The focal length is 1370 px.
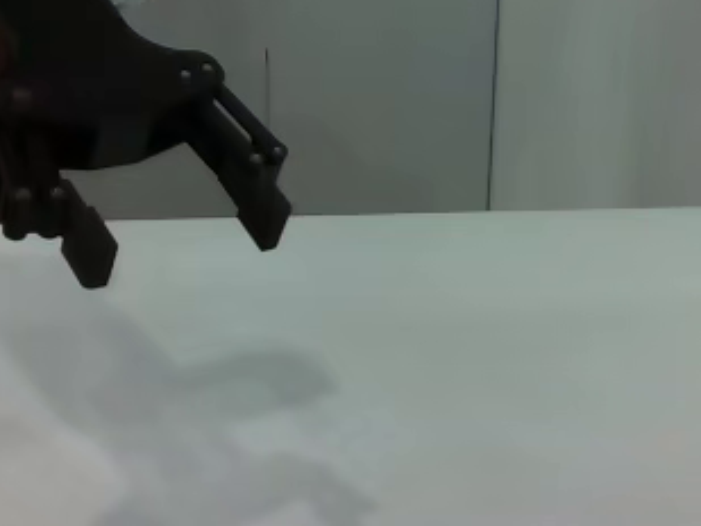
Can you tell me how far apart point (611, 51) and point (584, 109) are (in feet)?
0.33

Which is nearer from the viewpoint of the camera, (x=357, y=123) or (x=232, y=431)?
(x=232, y=431)

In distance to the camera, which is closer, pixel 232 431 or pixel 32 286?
pixel 232 431

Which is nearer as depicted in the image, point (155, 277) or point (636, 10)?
point (155, 277)

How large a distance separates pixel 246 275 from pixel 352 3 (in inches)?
46.67

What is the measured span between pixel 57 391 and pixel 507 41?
4.515 feet

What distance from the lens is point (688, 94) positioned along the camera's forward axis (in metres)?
1.43

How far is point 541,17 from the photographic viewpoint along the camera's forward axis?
5.827 ft

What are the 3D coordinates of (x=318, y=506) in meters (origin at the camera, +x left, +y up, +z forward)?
(0.012, -0.091, 0.520)

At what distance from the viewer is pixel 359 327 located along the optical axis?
0.66 meters

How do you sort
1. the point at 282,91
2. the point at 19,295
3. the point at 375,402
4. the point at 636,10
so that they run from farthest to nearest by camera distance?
the point at 282,91 → the point at 636,10 → the point at 19,295 → the point at 375,402

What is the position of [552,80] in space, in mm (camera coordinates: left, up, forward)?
(-260, 236, 1753)

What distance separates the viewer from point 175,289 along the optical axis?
2.292ft

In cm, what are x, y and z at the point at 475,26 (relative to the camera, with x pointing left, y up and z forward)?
(-17.1, 32.5, 186.6)

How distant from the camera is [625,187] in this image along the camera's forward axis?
1582mm

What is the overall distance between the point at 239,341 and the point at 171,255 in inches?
4.27

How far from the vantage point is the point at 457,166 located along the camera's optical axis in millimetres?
1941

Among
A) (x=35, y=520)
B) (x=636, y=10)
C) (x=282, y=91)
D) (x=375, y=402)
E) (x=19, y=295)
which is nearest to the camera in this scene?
(x=35, y=520)

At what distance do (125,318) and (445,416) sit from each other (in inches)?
6.83

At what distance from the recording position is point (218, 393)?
0.60 m

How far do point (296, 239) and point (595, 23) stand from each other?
38.00 inches

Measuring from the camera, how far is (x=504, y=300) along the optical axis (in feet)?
2.28

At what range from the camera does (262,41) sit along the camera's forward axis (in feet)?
6.07
